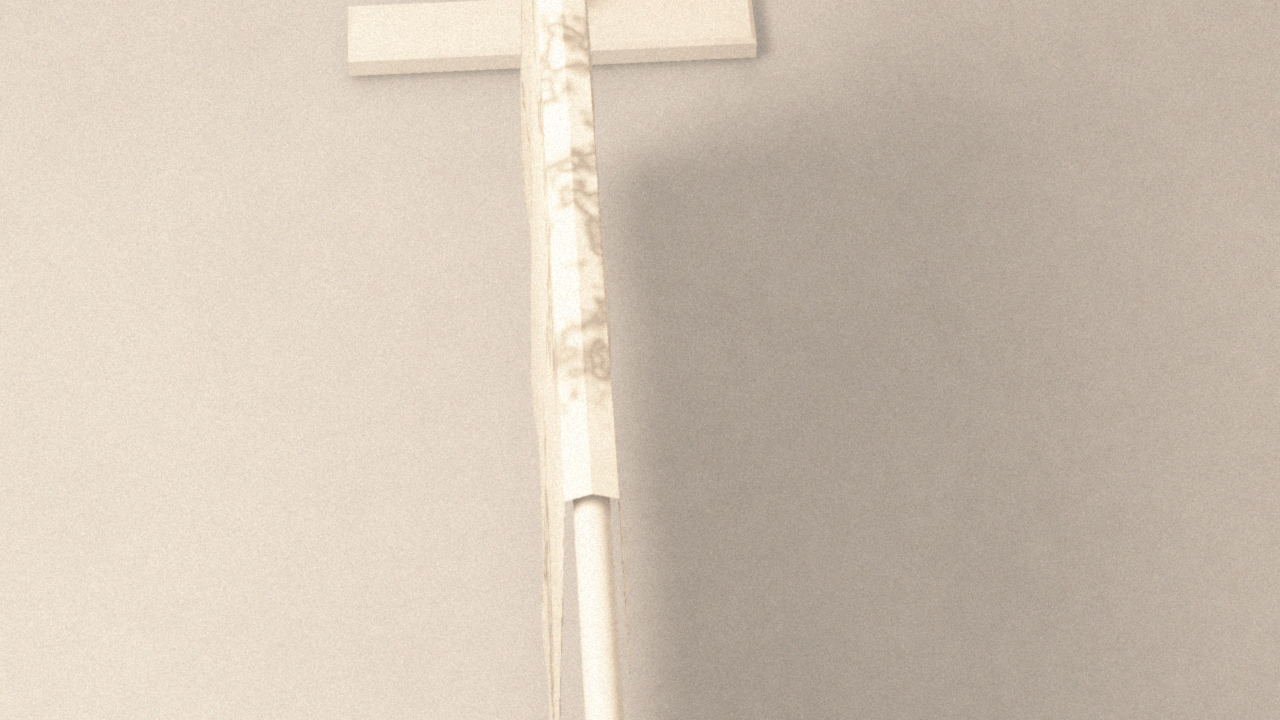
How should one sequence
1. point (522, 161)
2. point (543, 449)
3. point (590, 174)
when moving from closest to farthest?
point (590, 174), point (543, 449), point (522, 161)

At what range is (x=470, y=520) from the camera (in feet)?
2.957

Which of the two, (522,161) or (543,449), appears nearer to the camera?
(543,449)

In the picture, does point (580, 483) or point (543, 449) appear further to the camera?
point (543, 449)

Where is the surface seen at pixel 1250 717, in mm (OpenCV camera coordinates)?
(200, 117, 855)

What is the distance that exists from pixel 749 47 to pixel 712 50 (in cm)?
1.5

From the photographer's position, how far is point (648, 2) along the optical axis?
1033 millimetres

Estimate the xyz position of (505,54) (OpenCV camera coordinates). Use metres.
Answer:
(-0.053, -0.119, 1.019)

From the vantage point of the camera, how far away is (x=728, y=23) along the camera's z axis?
102.6cm

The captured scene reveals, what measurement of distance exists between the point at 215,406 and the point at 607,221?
163 millimetres

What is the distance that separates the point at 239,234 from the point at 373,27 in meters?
0.106

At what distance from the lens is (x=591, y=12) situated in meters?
1.030

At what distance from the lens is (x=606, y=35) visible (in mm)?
1022

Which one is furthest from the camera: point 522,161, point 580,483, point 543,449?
point 522,161

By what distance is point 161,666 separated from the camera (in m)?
0.867

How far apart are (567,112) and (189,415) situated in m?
0.302

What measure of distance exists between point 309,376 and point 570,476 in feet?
1.135

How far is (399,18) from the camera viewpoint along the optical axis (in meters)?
1.028

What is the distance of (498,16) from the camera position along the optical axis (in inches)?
40.50

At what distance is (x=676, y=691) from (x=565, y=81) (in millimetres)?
258

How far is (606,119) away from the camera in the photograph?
1.012 metres

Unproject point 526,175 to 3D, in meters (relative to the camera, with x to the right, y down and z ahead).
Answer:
(-0.039, -0.063, 0.893)

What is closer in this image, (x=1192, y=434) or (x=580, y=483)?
(x=580, y=483)
